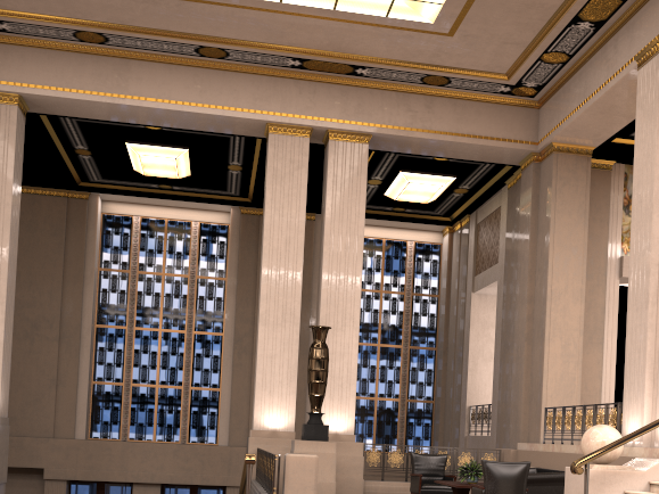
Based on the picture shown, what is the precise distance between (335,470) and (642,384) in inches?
207

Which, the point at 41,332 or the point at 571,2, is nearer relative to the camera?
the point at 571,2

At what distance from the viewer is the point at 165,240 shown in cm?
2479

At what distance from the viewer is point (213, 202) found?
79.7 feet

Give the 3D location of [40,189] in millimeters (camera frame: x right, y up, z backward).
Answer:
(-6510, 1219, -24026)

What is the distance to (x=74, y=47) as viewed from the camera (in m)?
17.6

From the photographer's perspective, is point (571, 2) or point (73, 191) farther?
point (73, 191)

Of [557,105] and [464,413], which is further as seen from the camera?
[464,413]

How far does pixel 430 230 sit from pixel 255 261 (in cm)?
453

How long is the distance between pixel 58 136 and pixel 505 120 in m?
8.51

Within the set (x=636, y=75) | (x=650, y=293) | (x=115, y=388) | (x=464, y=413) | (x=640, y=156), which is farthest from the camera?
(x=115, y=388)

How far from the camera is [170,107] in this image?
17649mm

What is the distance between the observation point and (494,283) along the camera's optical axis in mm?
21325

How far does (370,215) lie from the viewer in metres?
24.6

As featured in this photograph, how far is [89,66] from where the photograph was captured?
57.8ft

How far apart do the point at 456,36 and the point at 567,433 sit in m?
6.42

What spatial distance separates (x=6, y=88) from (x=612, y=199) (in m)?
10.6

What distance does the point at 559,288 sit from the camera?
17.3 meters

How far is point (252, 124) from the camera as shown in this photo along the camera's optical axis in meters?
18.1

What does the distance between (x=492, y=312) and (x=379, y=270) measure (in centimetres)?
363

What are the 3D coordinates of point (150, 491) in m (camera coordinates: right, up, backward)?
(-4.13, -5.58, -22.94)

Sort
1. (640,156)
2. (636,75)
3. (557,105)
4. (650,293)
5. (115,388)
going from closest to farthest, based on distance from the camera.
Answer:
(650,293)
(640,156)
(636,75)
(557,105)
(115,388)

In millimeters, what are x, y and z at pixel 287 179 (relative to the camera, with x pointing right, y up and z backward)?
(-705, 1133, -17841)
